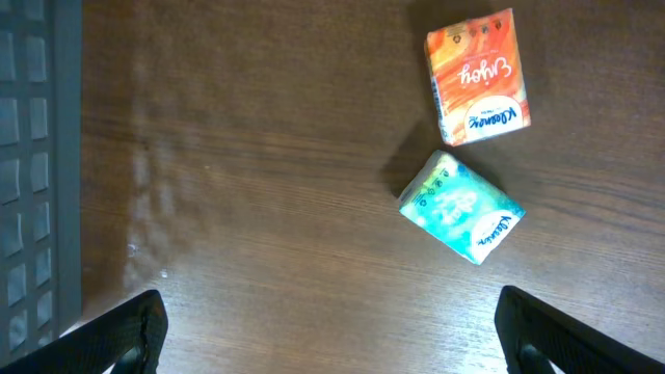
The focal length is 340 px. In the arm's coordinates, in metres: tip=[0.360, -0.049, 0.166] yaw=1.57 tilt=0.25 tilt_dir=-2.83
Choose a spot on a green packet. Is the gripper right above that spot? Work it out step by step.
Green packet: pixel (451, 202)
Going straight down, the gripper lands at: (350, 182)
Gap right in the picture ≈ 0.072 m
Gap up in the picture ≈ -0.006 m
Picture right, in the arm's axes = (cos(yaw), sin(yaw)) = (cos(1.57), sin(1.57)) = (0.001, 1.000)
Picture up, in the arm's axes = (-sin(yaw), cos(yaw)) = (-1.000, 0.001)
Move = gap right × picture right + gap up × picture up = 0.072 × (0.001, 1.000) + (-0.006) × (-1.000, 0.001) = (0.006, 0.072) m
Target = tip + move = (0.360, -0.049) + (0.006, 0.072) = (0.366, 0.023) m
Length of the move = √(0.006² + 0.072²) = 0.072 m
Lined up (within 0.02 m)? 0.072 ≥ 0.02, so no
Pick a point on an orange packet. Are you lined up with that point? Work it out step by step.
Orange packet: pixel (472, 52)
Going straight down, the gripper lands at: (350, 182)
Gap right in the picture ≈ 0.076 m
Gap up in the picture ≈ 0.092 m
Picture right, in the arm's axes = (cos(yaw), sin(yaw)) = (cos(1.57), sin(1.57)) = (0.001, 1.000)
Picture up, in the arm's axes = (-sin(yaw), cos(yaw)) = (-1.000, 0.001)
Move = gap right × picture right + gap up × picture up = 0.076 × (0.001, 1.000) + 0.092 × (-1.000, 0.001) = (-0.092, 0.076) m
Target = tip + move = (0.360, -0.049) + (-0.092, 0.076) = (0.268, 0.027) m
Length of the move = √((-0.092)² + 0.076²) = 0.119 m
Lined up (within 0.02 m)? 0.119 ≥ 0.02, so no
